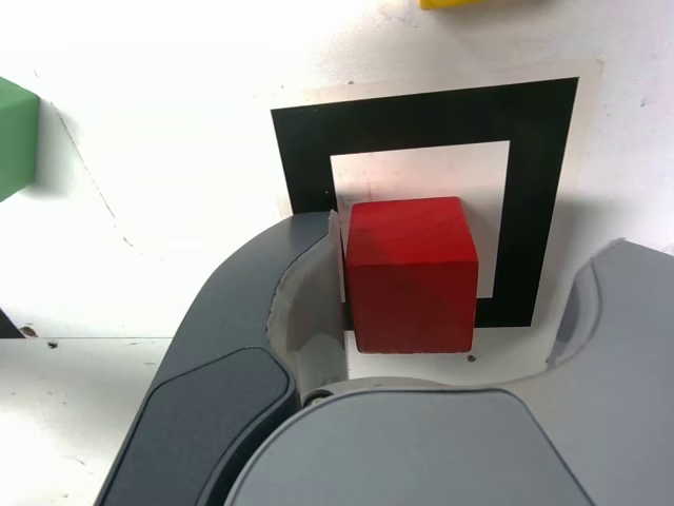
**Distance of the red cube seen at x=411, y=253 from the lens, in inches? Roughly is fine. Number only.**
5

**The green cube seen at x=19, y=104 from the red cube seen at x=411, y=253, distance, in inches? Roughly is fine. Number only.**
6

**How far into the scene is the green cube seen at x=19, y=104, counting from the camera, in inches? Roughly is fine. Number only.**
5

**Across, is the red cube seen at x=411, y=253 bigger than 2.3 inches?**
nope

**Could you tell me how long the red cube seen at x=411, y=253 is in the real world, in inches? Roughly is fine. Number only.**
2

